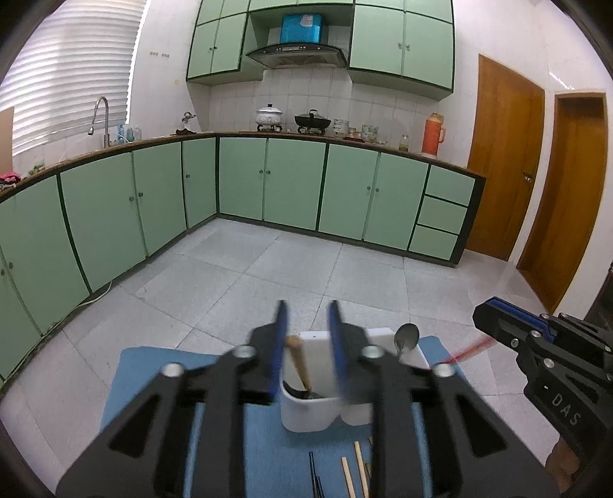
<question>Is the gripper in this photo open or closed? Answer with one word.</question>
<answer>Open</answer>
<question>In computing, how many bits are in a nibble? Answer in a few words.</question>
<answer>Four bits</answer>
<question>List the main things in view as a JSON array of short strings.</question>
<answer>["black gripper", "white utensil holder", "blue mat", "green cabinets", "range hood", "cooking pots", "tap", "window blinds", "wooden doors", "tiled floor"]</answer>
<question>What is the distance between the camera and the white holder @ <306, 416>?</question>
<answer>0.6 feet</answer>
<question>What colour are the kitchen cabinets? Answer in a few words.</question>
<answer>Pale green</answer>
